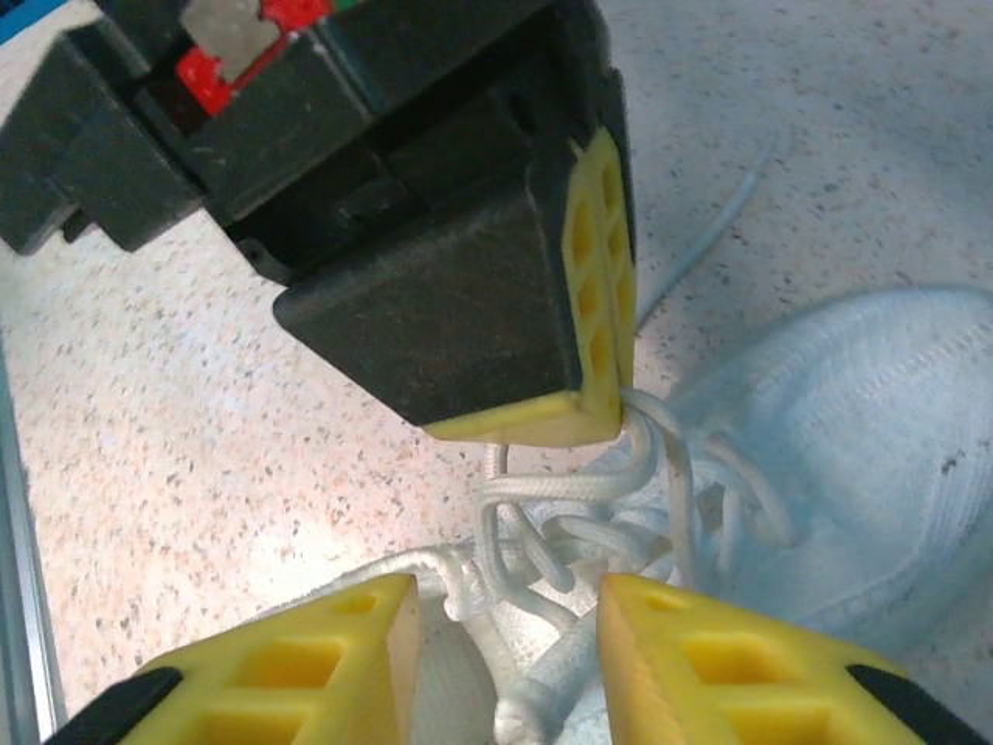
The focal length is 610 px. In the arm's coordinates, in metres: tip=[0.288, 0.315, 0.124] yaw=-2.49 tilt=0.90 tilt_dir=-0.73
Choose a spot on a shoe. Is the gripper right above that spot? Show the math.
Shoe: at (809, 485)
Going straight down, the gripper lands at: (558, 618)
Gap right in the image ~ 0.066 m
Gap up in the image ~ 0.035 m
Image right, in the arm's axes = (cos(yaw), sin(yaw)) = (cos(-2.49), sin(-2.49)) = (-0.795, -0.606)
Image up, in the arm's axes = (-sin(yaw), cos(yaw)) = (0.606, -0.795)
Move = gap right * image right + gap up * image up = 0.066 * (-0.795, -0.606) + 0.035 * (0.606, -0.795) = (-0.031, -0.068) m
Target = tip + move = (0.288, 0.315) + (-0.031, -0.068) = (0.257, 0.247) m
Distance to move = sqrt((-0.031)**2 + (-0.068)**2) = 0.075 m
Lined up (within 0.02 m)? 0.075 >= 0.02, so no
